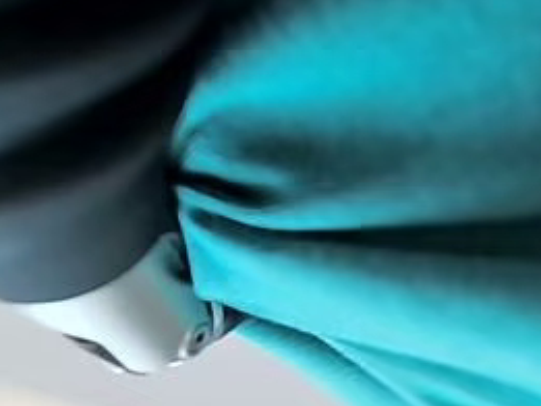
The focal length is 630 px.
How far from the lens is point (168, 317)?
4.84 inches

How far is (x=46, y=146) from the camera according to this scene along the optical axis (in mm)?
89

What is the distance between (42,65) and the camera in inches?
3.05

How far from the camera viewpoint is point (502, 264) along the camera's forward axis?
74 mm

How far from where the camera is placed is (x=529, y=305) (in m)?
0.071

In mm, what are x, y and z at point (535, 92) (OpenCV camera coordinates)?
(31, -13, 73)

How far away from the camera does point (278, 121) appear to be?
0.090 meters

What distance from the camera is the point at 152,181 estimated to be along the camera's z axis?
0.326 feet

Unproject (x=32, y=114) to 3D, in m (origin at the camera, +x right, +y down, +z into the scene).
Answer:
(-0.028, -0.010, 0.082)

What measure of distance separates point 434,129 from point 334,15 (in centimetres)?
1.8

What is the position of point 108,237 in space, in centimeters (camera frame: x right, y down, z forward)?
(-2.5, 0.6, 10.1)

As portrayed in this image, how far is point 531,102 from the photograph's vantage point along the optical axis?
0.073 meters

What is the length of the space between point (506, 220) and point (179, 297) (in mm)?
68

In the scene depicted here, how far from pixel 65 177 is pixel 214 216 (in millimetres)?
22

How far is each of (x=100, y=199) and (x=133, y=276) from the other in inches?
1.00

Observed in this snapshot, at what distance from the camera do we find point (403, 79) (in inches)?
3.15
